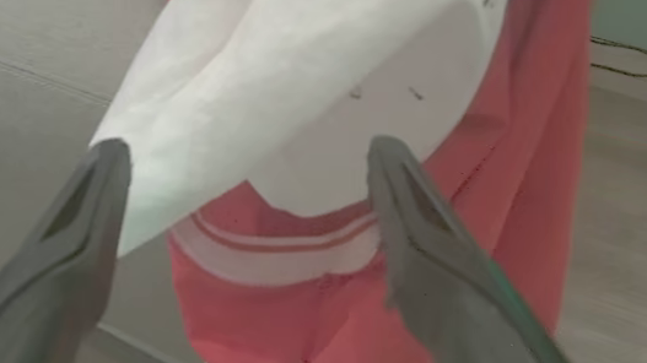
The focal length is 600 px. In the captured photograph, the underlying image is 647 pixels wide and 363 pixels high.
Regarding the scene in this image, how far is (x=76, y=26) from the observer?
1.608ft

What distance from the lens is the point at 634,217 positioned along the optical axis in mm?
1027

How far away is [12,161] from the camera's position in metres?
0.489

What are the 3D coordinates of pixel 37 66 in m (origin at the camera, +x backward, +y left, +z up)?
(-0.468, 0.237, 0.093)

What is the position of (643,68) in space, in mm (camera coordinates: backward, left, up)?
(-1496, -773, 278)

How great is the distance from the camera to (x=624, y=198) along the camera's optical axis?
1.066m

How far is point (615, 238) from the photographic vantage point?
98.0 cm

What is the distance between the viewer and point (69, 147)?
18.15 inches

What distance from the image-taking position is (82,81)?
458mm

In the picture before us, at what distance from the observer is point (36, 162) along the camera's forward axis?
0.479 metres

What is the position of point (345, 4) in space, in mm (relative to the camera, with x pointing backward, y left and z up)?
(-145, -5, 44)

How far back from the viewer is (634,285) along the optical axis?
90.6 centimetres
